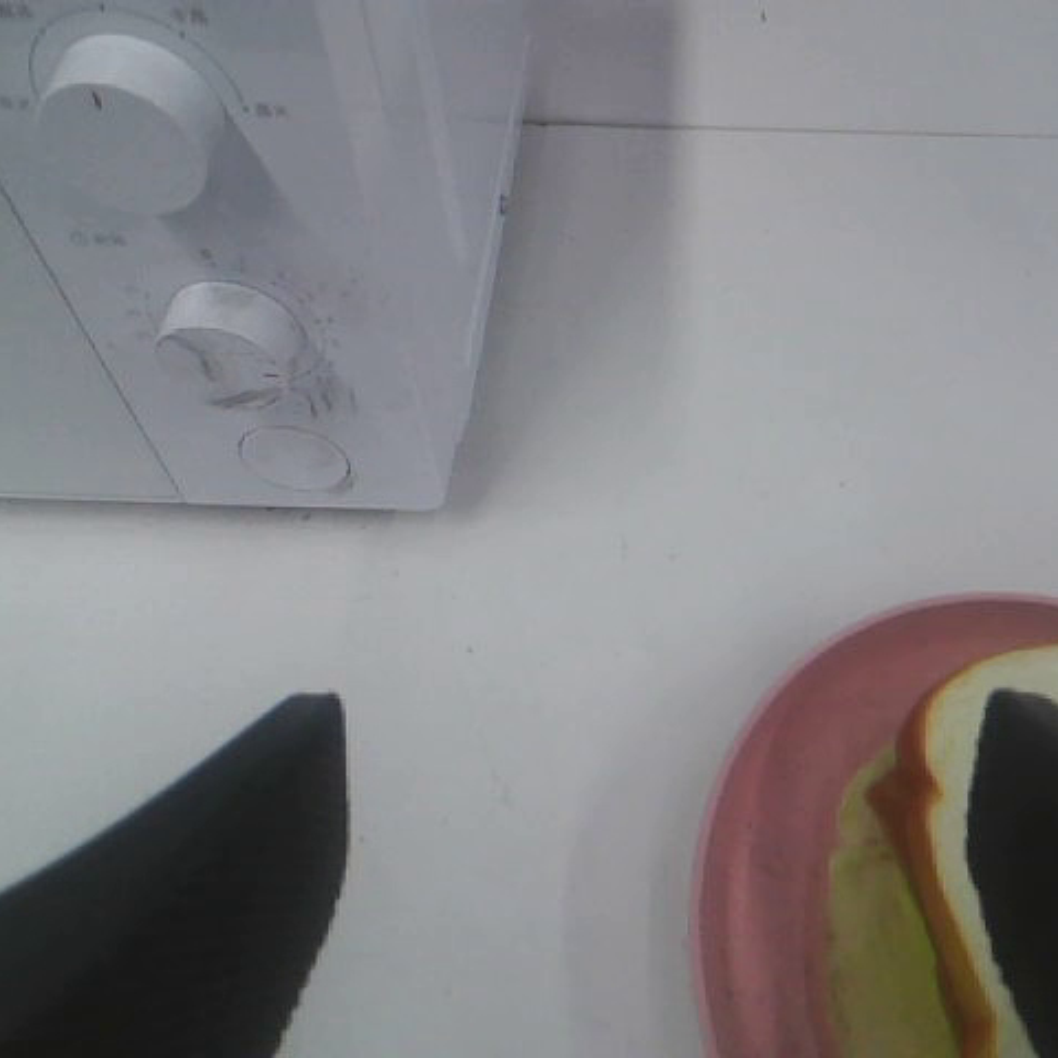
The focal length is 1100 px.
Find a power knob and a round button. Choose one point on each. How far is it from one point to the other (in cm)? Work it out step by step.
Power knob: pixel (230, 336), depth ≈ 29.9 cm
Round button: pixel (131, 120), depth ≈ 24.4 cm
Gap across the image ≈ 4.0 cm
Depth gap = 29.9 − 24.4 = 5.5 cm
Distance = √(gap across the image² + depth gap²) = √(4.0² + 5.5²) = 6.8 cm
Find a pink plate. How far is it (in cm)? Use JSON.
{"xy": [832, 715], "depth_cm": 35.2}
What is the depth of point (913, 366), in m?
0.465
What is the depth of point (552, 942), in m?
0.328
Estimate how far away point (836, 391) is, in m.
0.456
